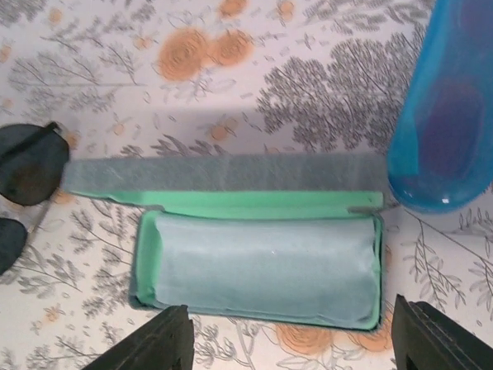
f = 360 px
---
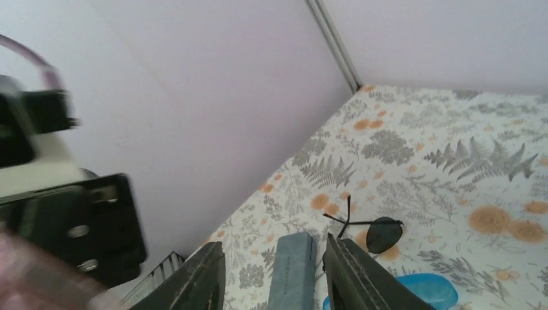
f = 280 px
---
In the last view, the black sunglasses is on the right.
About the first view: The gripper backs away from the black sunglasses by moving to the right.
